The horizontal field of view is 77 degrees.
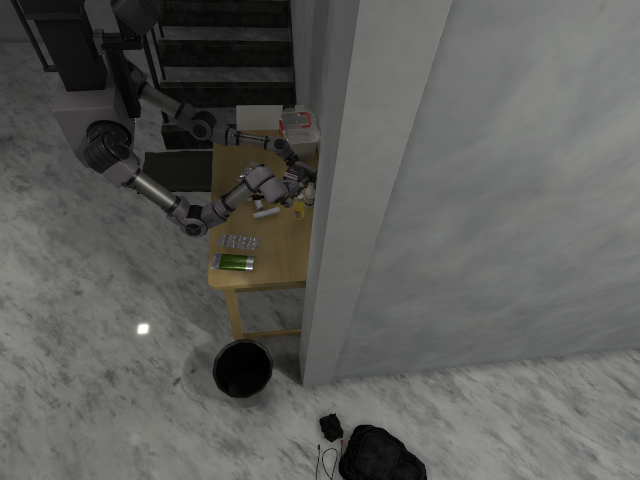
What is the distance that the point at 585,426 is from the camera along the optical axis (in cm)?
201.8

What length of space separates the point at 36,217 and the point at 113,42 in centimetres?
182.5

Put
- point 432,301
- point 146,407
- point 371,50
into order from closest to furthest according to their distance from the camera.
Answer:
point 371,50 → point 432,301 → point 146,407

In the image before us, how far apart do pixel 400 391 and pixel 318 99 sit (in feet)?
4.88

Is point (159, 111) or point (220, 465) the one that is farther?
point (159, 111)

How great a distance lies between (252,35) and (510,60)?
9.029 feet

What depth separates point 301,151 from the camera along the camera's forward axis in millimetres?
1860

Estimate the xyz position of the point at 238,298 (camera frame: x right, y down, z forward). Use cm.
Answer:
(-46.0, 33.0, 228.6)

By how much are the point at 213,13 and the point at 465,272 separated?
8.980ft

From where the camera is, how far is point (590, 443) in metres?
1.97

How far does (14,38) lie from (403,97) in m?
4.33

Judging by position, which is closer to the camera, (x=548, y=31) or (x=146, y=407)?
(x=548, y=31)

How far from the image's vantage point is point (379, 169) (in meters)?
0.85

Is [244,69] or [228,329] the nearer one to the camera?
[228,329]

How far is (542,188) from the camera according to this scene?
100.5cm

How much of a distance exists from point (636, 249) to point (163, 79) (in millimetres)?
2906

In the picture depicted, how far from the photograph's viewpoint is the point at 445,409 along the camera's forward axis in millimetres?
2013

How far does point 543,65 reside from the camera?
0.72 metres

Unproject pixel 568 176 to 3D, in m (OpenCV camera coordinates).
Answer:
(0.601, -0.154, 0.980)

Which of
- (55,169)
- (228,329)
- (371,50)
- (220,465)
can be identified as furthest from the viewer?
(55,169)

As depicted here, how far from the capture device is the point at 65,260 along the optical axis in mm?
2343

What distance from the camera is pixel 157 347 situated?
2.08m

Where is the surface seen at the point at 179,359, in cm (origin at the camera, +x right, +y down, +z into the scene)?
(-71.3, 60.7, 205.6)
